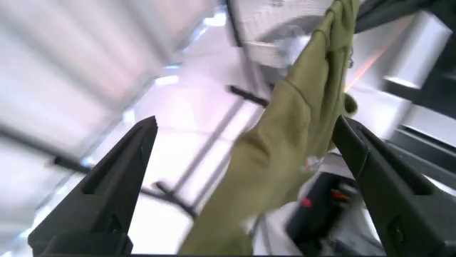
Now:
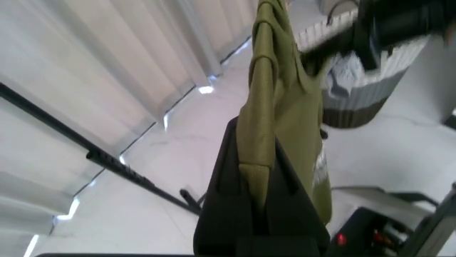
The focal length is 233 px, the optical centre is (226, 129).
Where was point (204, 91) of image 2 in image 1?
[165, 82]
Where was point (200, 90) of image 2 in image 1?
[160, 81]
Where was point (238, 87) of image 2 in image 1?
[198, 74]
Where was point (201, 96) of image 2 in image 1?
[161, 87]
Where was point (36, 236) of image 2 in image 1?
out of view
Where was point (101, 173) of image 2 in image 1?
[67, 180]
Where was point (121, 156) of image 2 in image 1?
[84, 159]
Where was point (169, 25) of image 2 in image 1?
[117, 16]
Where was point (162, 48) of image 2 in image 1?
[113, 41]
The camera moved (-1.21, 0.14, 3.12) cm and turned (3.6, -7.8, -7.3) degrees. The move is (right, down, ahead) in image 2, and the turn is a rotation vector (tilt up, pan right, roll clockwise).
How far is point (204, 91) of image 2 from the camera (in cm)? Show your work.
In image 1: (165, 82)
Lens distortion: small
With the camera's turn undone = (165, 82) rotated by (-3.6, 7.8, 7.3) degrees = (204, 93)
Shift in y = 93 - 91 = 2 px, too small to triangulate
Depth: about 165.5 cm
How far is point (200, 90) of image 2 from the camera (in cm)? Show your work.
In image 1: (160, 81)
Lens distortion: small
With the camera's turn undone = (160, 81) rotated by (-3.6, 7.8, 7.3) degrees = (199, 91)
Shift in x = 199 - 200 = -1 px, too small to triangulate
Depth: about 166.6 cm
